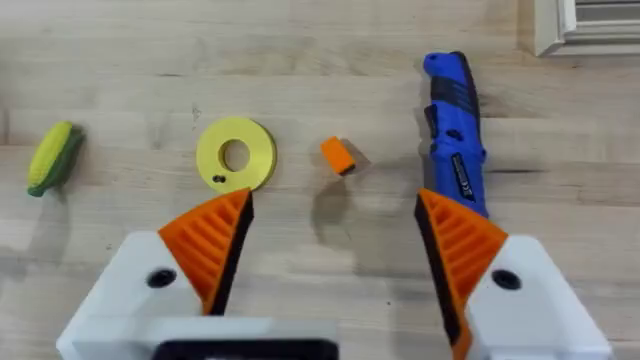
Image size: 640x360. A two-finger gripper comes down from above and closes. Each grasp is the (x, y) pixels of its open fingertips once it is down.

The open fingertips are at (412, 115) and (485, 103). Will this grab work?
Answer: Yes

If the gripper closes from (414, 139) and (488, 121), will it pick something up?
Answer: Yes

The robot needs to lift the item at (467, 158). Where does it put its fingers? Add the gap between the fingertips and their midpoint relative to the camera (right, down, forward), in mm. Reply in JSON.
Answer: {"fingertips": [[417, 135], [485, 127]], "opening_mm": 73, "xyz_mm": [139, -47, 401]}

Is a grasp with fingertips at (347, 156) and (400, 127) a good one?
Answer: No

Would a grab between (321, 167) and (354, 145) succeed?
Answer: Yes

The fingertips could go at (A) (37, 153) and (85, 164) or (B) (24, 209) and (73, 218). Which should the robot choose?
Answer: A

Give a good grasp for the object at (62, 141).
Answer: [[38, 142], [90, 160]]

